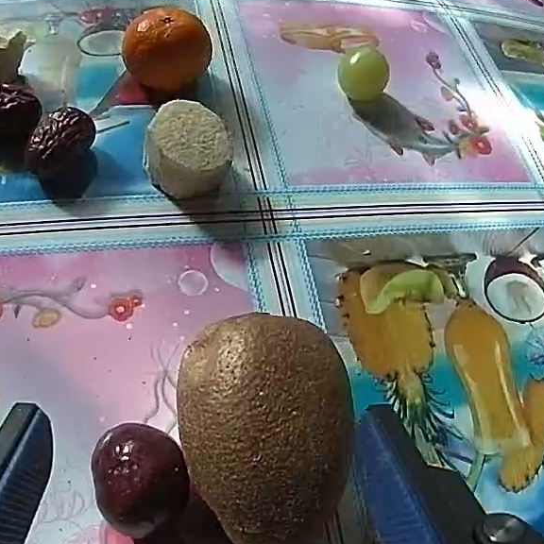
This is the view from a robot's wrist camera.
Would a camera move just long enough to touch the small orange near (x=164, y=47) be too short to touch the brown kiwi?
no

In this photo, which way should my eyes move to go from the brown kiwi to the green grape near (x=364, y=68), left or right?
right

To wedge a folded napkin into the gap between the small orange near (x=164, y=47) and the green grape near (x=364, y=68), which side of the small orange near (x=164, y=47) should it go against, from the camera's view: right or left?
right

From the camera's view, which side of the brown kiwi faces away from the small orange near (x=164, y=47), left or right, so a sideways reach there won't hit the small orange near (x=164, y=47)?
right

